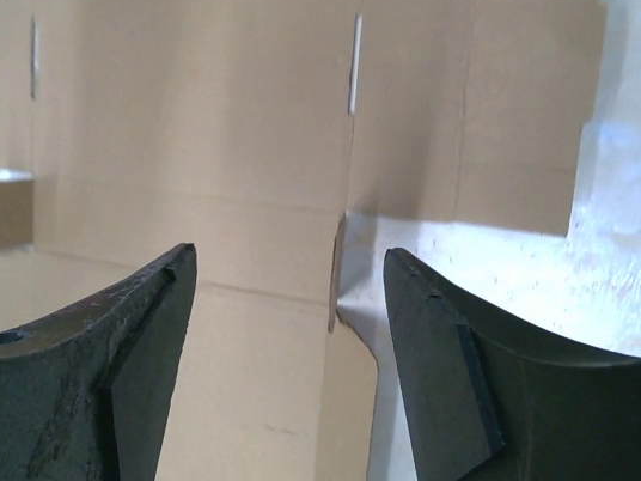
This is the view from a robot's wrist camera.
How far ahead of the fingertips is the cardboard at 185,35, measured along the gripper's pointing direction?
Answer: About 20.9 centimetres, forward only.
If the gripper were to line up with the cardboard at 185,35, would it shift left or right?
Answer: Left, no doubt.
